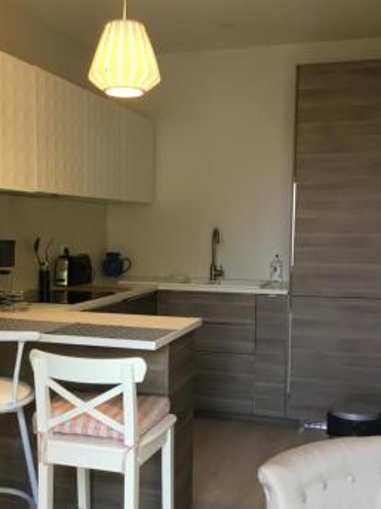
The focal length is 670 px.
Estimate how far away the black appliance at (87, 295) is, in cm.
399.0
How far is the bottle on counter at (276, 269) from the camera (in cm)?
491.0
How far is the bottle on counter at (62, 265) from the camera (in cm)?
444.5
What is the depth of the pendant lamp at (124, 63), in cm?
242.8
